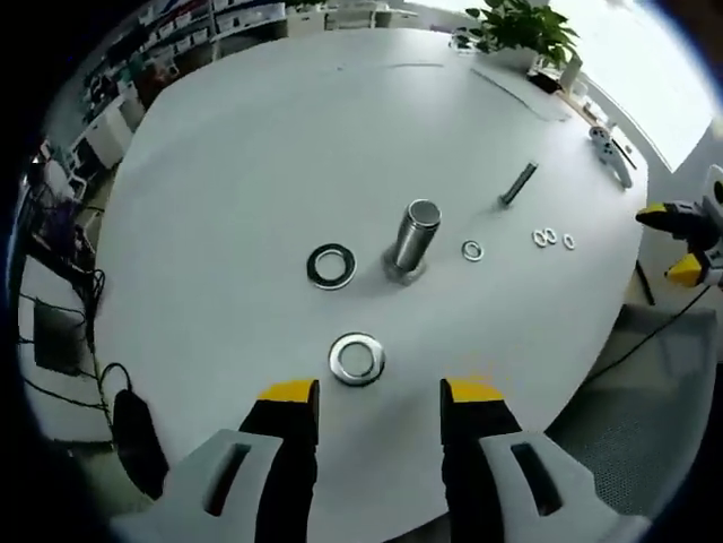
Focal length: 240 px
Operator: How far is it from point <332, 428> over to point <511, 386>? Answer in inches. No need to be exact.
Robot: 5 inches
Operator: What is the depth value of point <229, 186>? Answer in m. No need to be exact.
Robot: 0.20 metres
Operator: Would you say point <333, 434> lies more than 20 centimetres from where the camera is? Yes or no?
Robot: no
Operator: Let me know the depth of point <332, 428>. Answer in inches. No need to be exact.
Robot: 5 inches
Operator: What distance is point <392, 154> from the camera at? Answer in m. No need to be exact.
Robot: 0.23 metres
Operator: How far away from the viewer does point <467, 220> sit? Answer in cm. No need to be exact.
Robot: 20 centimetres
